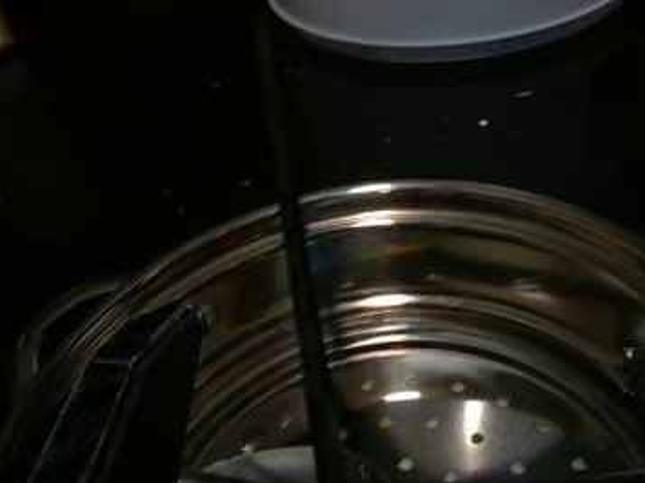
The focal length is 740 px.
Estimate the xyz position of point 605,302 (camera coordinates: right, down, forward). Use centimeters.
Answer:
(8.0, 1.7, 20.5)

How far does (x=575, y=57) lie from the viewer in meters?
0.386

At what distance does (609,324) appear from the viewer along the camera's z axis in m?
0.205

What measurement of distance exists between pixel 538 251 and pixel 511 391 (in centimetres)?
4.3

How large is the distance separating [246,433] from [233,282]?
0.047 meters

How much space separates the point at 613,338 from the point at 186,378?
0.143 m

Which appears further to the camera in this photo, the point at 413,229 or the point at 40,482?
the point at 413,229

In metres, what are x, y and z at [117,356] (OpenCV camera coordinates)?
(-0.024, 0.013, 0.088)

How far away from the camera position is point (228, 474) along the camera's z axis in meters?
0.209

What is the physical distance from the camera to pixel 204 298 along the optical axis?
0.769 feet

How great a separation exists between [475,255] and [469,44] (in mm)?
197

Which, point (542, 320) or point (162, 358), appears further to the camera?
point (542, 320)

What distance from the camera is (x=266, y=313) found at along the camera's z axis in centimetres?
24.0

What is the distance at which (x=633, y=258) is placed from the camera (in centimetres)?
20.0

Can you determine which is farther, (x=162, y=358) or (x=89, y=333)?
(x=89, y=333)

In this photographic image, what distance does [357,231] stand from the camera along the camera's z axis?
9.34 inches

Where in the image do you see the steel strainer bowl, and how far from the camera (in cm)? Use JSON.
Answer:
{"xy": [507, 354], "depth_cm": 22.2}

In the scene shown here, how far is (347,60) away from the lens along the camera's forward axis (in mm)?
426
